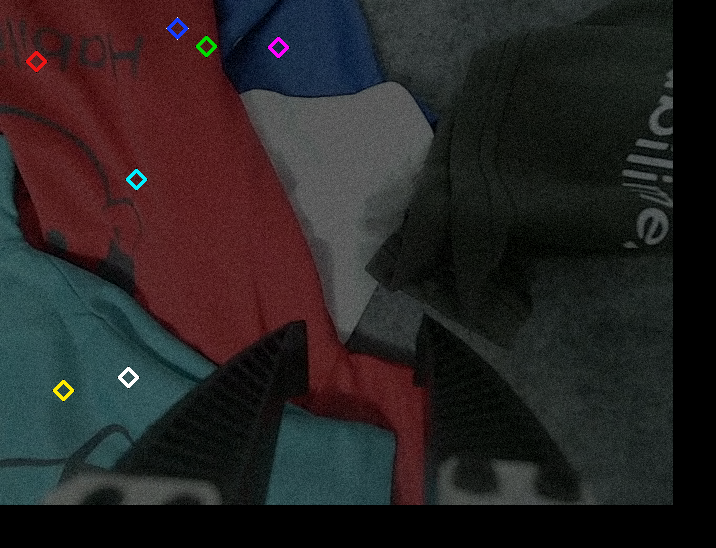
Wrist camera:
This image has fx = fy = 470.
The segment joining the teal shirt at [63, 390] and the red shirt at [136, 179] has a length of 8.8 centimeters.
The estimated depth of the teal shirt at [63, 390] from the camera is 18.8 centimeters.
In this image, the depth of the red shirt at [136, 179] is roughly 18.0 centimeters.
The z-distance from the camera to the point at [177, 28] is 17.7 centimeters.
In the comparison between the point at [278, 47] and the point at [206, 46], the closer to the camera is the point at [206, 46].
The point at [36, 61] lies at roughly 18.2 centimeters from the camera.
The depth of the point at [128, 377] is 17.5 centimeters.
